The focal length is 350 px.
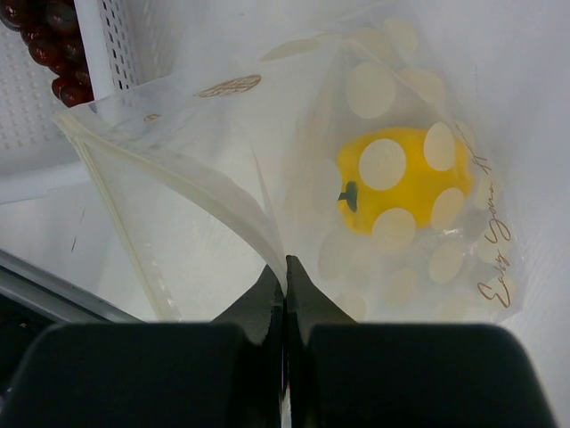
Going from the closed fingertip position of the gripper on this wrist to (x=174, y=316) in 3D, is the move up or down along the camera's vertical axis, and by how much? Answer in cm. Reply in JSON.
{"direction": "down", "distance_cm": 8.7}

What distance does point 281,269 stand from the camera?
125mm

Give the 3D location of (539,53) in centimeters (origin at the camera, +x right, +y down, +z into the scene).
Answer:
(17.1, -10.6, 23.2)

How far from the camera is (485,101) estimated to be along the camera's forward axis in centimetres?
24.5

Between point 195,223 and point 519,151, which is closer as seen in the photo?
point 519,151

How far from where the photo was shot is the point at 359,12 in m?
0.249

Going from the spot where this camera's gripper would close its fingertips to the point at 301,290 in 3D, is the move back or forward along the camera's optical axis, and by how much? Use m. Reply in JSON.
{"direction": "back", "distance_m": 0.046}

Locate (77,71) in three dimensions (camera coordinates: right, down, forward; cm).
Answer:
(-15.1, -10.3, 25.8)

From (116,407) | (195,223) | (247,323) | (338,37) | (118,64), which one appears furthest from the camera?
(195,223)

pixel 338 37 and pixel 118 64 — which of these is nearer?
pixel 118 64

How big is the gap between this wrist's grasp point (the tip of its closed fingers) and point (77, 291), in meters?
0.308

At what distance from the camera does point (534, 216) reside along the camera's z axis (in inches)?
10.08

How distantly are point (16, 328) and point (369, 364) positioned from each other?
453 mm

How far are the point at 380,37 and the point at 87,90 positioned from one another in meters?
0.222

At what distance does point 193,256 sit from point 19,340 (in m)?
0.204

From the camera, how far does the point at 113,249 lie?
0.339 meters

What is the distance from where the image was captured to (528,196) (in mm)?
254

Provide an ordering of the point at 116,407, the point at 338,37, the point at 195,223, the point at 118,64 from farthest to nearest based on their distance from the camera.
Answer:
the point at 195,223, the point at 338,37, the point at 118,64, the point at 116,407

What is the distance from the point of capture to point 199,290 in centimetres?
35.8

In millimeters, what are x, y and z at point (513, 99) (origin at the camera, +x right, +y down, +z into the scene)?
(159, -79, 241)

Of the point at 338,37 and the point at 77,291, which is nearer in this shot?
the point at 338,37

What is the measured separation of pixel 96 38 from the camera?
0.195m

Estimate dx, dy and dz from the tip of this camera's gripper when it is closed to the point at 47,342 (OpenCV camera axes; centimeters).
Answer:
(-2.2, -0.6, -11.4)

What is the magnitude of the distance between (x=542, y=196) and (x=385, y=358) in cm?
28.3

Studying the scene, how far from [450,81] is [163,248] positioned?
29.1 centimetres

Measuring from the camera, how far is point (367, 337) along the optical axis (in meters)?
0.034

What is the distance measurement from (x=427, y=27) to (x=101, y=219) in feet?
1.043
